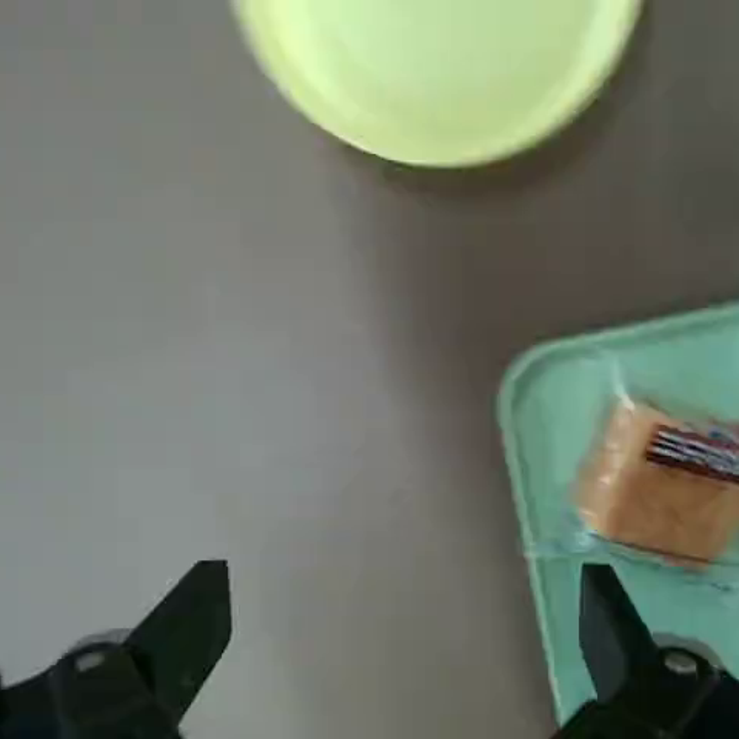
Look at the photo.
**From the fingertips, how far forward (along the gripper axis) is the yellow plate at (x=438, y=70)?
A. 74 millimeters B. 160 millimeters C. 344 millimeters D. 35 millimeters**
B.

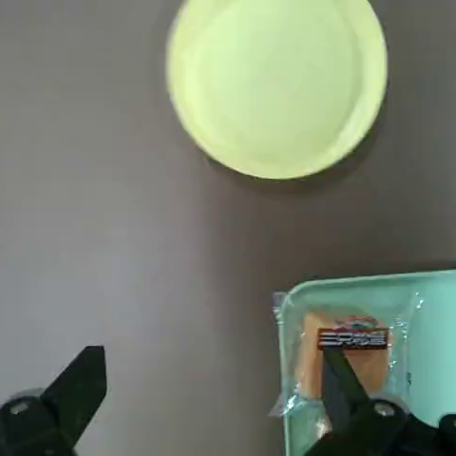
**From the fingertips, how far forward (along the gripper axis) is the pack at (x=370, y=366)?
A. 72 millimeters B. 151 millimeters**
B.

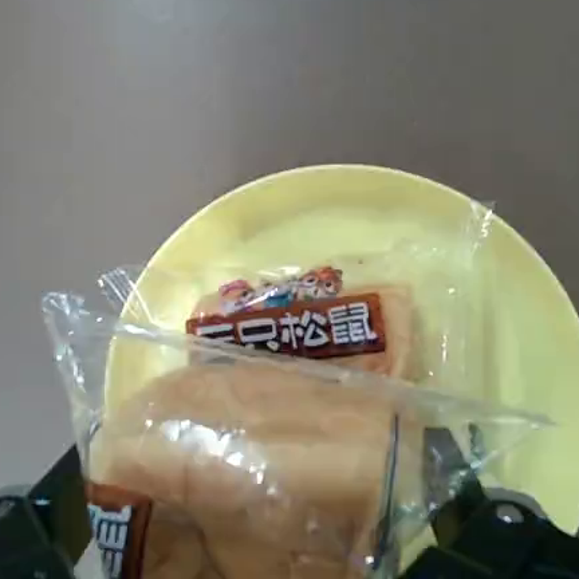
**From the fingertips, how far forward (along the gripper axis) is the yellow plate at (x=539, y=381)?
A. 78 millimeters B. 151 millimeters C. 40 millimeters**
C.

